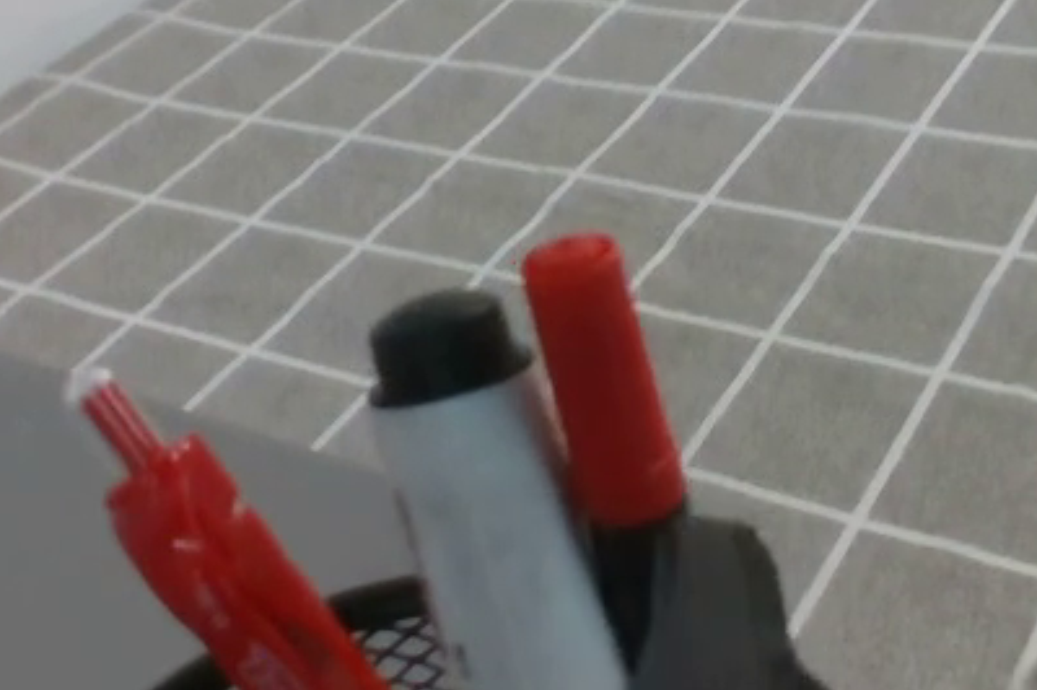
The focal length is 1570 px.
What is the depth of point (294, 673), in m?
0.15
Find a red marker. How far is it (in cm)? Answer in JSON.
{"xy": [195, 543], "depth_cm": 15.2}
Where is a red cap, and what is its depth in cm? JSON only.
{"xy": [623, 452], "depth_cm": 13.9}
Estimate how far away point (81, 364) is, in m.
0.40
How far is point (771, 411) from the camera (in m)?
0.34
